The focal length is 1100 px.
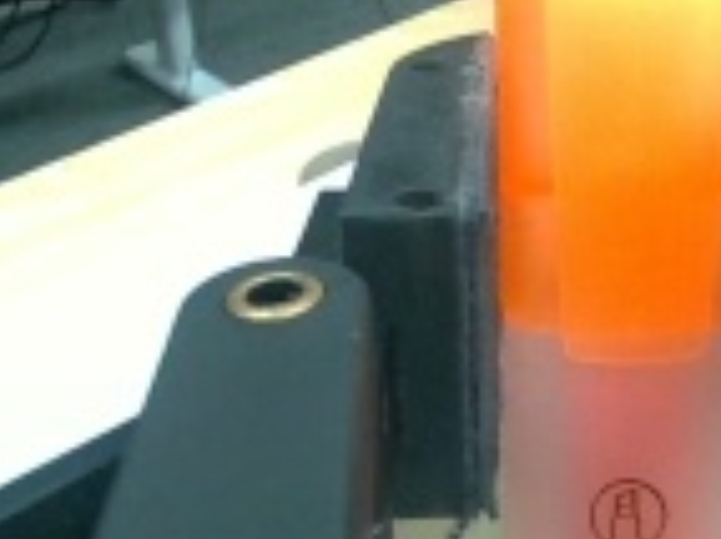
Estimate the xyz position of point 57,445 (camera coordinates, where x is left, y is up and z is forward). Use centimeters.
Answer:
(6.7, -4.0, 26.9)

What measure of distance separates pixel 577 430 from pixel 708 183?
0.077ft

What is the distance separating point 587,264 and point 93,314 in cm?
23.4

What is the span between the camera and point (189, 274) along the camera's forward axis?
0.317 metres

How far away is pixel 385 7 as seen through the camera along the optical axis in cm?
207.8

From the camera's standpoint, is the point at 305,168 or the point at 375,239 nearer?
the point at 375,239

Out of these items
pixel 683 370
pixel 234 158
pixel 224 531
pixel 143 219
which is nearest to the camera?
pixel 224 531

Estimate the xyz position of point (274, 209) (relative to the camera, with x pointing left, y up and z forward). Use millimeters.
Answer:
(24, 19, 342)

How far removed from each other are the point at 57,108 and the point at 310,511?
6.093 feet

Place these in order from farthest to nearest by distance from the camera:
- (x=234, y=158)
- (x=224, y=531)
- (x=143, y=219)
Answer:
(x=234, y=158) → (x=143, y=219) → (x=224, y=531)

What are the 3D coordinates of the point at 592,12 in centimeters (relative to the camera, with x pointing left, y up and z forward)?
(-1.8, 2.0, 8.3)

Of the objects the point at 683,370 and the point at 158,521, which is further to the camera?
the point at 683,370

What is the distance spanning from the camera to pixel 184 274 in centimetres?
31.7

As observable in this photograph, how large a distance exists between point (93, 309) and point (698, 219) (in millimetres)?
242

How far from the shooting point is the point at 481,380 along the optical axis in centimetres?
7.9

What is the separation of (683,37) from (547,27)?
1.1 centimetres

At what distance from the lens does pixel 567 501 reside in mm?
94

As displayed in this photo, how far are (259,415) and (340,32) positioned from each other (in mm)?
1964

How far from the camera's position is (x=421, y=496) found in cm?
8.3

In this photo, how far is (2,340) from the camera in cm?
30.1

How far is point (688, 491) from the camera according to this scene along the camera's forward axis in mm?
91

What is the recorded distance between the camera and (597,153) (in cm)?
8.7

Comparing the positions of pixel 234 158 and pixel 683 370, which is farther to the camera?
pixel 234 158
